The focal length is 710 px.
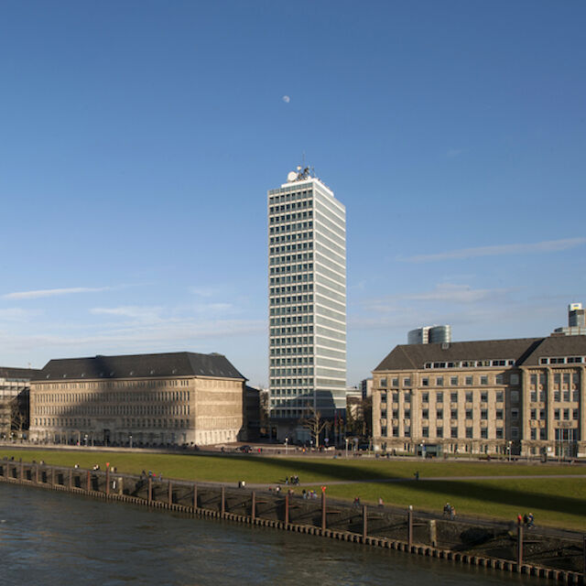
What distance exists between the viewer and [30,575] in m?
66.2

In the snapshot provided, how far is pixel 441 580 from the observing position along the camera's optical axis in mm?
63812

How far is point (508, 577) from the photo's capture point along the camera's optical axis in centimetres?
6488

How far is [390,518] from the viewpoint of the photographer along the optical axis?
78.1m

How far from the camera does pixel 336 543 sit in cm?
7919

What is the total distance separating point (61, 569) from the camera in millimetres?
68188

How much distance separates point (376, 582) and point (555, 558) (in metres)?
16.7

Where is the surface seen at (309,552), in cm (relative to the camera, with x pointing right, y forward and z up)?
(170, 7481, -2751)

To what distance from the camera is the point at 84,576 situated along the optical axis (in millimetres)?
66125

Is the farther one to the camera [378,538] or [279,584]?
[378,538]

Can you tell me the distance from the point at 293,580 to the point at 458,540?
59.7 feet

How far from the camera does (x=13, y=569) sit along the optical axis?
223 ft

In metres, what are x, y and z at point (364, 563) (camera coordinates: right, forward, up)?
(7.13, 70.00, -26.83)

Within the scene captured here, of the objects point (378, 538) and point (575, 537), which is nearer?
point (575, 537)

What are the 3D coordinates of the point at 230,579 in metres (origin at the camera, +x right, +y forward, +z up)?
(-5.77, 64.94, -26.32)

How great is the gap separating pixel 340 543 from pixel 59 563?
97.9 feet

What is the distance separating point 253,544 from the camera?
78.8 metres

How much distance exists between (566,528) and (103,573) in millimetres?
45100

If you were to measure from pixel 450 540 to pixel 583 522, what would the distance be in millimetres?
14518

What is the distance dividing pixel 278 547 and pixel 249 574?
37.9 feet
